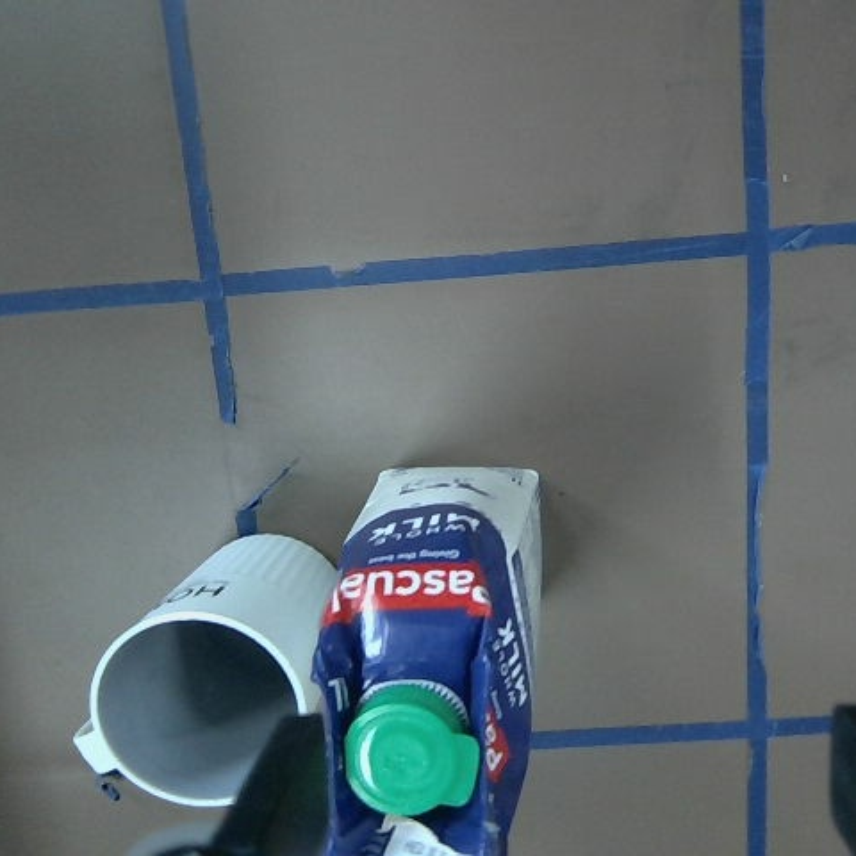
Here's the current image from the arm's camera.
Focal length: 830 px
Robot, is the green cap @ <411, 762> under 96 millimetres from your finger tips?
yep
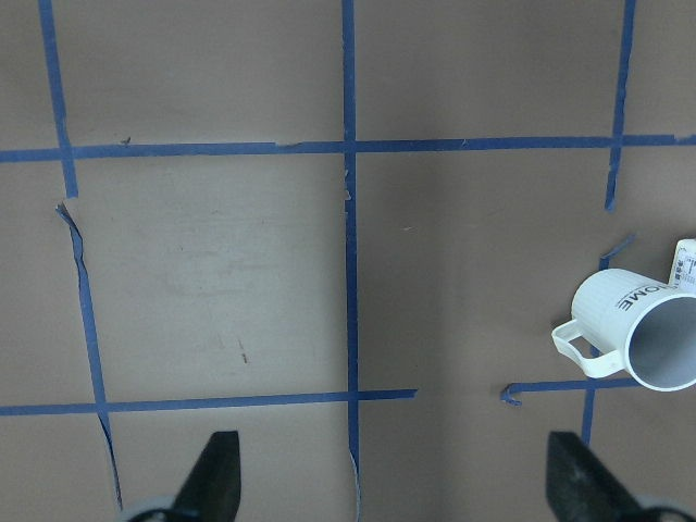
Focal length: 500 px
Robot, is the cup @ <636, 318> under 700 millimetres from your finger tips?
yep
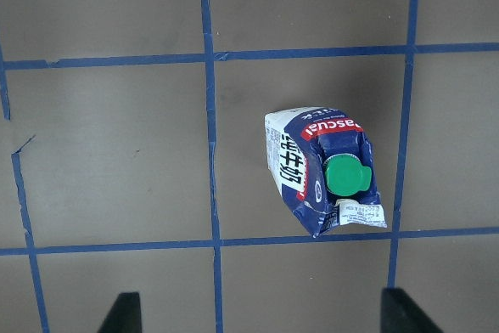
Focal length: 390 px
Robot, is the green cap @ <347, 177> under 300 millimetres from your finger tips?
yep
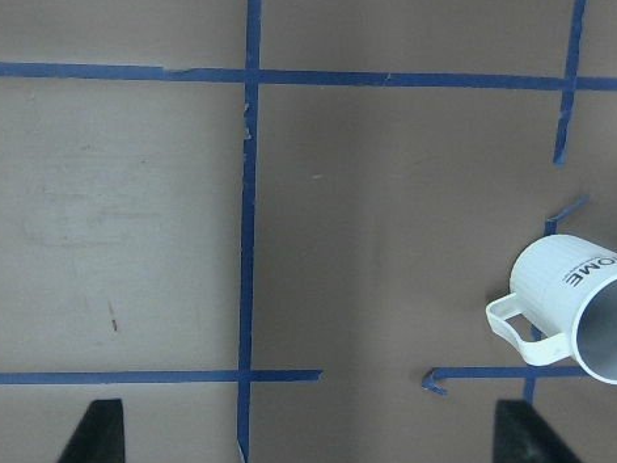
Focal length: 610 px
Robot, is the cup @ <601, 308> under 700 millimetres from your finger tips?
yep
